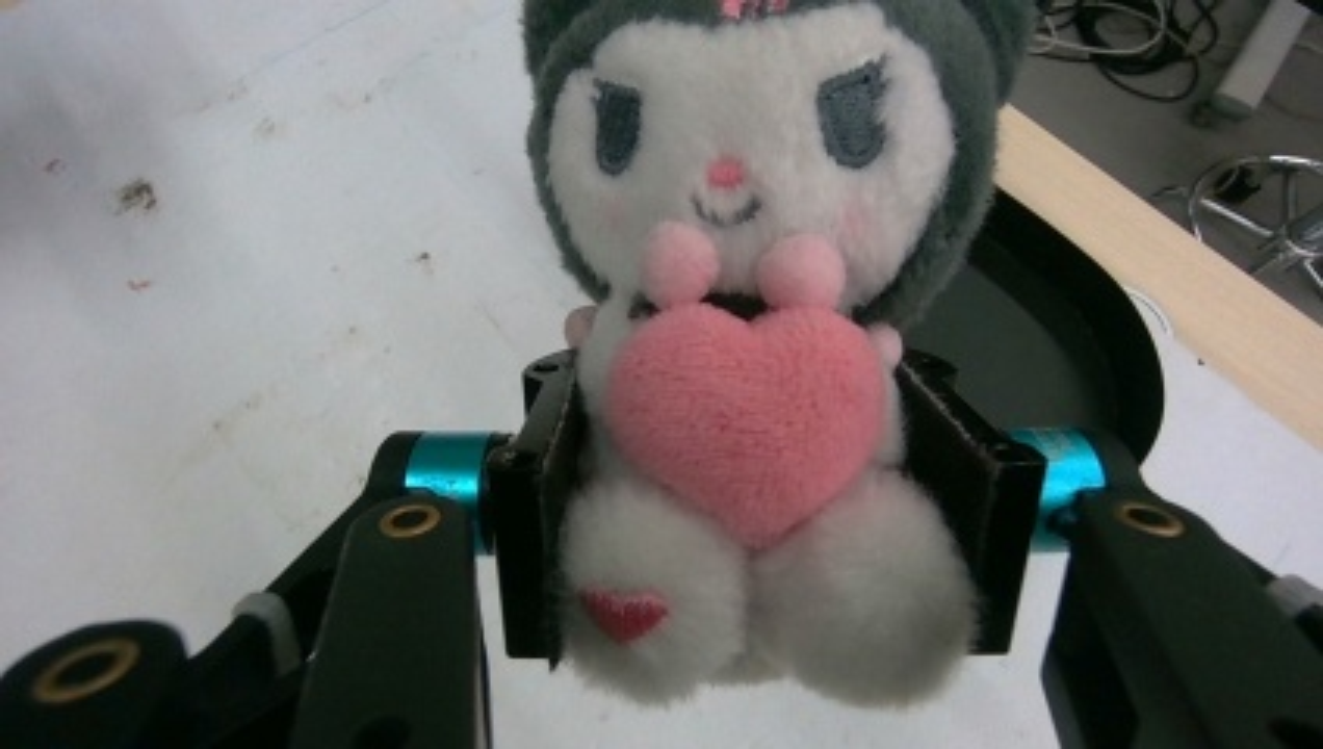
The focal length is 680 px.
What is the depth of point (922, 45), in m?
0.075
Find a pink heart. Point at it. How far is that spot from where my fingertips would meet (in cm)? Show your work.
Where the fingertips would meet: pixel (714, 426), depth ≈ 11.2 cm
Pink heart: pixel (741, 397), depth ≈ 7.4 cm
Ahead = object depth − fingertip depth = 7.4 − 11.2 = -3.8 cm
Right of the fingertips ≈ 0.0 cm
Down from the fingertips ≈ -0.6 cm
Straight-line distance = √(ahead² + right² + down²) = √((-3.8)² + 0.0² + (-0.6)²) = 3.8 cm
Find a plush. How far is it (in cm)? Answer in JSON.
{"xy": [766, 132], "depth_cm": 7.6}
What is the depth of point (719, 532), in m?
0.079
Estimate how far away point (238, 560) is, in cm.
27.8
